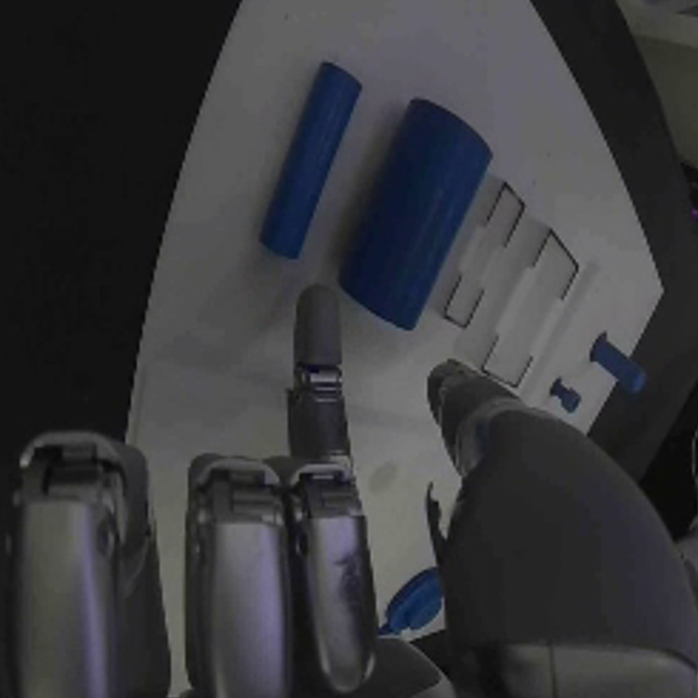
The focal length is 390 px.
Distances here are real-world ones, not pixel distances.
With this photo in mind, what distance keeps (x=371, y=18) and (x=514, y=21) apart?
6.9cm

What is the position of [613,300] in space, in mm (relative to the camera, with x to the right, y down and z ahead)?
(200, -36, 250)

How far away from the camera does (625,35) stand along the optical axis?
16.5 cm

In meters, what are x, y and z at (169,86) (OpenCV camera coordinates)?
(-0.056, -0.066, 0.105)

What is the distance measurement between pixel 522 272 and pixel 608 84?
4.44 inches

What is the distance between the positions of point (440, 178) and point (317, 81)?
1.82 inches

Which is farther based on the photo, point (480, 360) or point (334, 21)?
point (480, 360)

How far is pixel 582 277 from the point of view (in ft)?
0.73

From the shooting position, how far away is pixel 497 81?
0.480 ft

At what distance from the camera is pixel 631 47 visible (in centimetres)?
16.9

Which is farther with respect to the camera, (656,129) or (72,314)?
(656,129)

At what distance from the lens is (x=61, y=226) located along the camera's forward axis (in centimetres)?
10.5

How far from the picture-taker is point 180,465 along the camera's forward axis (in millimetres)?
149

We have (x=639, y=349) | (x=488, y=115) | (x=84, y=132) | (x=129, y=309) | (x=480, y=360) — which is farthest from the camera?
(x=639, y=349)

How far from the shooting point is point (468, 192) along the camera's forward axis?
0.12 m

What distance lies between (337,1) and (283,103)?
3.4cm

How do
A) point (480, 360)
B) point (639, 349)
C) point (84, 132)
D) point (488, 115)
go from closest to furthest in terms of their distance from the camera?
1. point (84, 132)
2. point (488, 115)
3. point (480, 360)
4. point (639, 349)

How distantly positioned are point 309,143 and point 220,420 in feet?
0.30

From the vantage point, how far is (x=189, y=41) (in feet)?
0.33

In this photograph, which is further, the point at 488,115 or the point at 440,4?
the point at 488,115

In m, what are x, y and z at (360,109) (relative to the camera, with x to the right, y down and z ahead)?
(0.003, -0.069, 0.130)

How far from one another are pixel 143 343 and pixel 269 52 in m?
0.09

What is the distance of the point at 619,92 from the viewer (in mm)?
179
